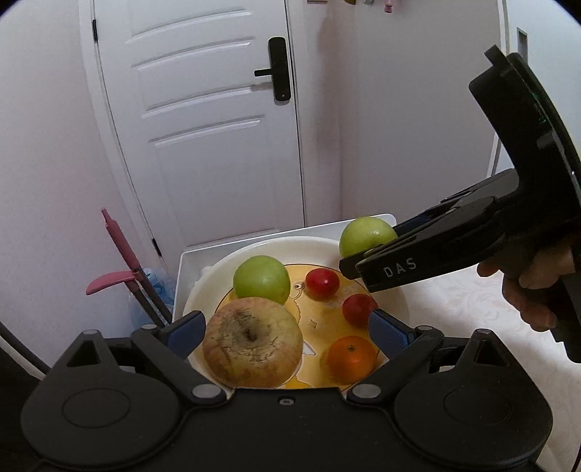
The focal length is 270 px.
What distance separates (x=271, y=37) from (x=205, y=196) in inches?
29.92

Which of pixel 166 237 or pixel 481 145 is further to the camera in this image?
pixel 166 237

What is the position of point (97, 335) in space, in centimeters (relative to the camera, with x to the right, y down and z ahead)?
(-7.2, 3.2, 8.0)

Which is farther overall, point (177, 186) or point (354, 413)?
point (177, 186)

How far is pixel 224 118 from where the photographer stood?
988mm

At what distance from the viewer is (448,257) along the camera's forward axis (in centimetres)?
11.6

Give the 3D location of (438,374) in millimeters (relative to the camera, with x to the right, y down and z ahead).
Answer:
(42, 34, 62)

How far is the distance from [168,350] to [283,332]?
0.110 metres

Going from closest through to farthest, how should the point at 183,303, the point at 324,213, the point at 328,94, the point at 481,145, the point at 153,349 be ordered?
the point at 153,349, the point at 183,303, the point at 481,145, the point at 328,94, the point at 324,213

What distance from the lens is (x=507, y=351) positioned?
0.067 metres

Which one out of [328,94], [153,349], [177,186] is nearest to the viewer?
[153,349]

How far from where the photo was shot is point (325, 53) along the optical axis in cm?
89.0

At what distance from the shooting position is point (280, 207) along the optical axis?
4.273 feet

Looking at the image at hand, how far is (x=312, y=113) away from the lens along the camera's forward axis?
105.0cm

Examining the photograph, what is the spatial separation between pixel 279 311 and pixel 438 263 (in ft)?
0.374

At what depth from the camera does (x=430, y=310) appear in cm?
25.3

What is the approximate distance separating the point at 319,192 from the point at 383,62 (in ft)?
2.392

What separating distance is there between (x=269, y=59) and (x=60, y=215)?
933mm

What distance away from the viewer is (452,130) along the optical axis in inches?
19.13

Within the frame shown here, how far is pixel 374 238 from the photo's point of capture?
20.8 centimetres

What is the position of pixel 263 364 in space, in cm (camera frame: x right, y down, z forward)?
(-1.5, 7.3, 16.4)

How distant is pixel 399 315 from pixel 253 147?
103.3 cm

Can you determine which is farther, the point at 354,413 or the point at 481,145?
the point at 481,145
